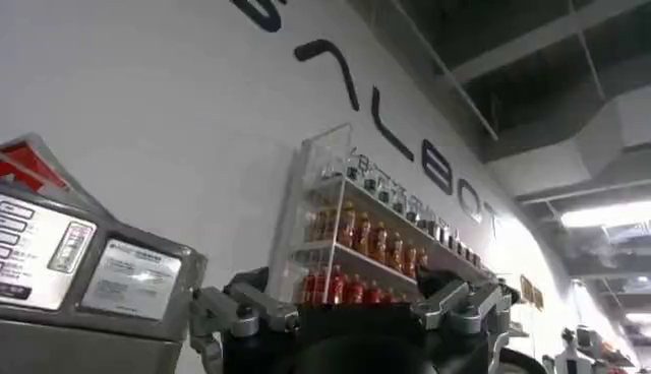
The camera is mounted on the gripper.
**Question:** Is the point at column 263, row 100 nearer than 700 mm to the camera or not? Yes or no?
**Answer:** no

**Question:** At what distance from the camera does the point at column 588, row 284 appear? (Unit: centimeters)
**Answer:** around 347.5 cm

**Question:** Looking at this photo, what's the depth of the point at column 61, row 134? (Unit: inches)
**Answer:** around 29.4 in

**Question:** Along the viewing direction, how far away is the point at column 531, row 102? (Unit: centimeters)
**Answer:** around 271.8 cm

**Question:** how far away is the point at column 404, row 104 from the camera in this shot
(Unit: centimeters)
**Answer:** around 200.6 cm

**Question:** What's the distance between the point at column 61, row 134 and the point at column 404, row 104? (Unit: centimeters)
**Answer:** around 168.5 cm

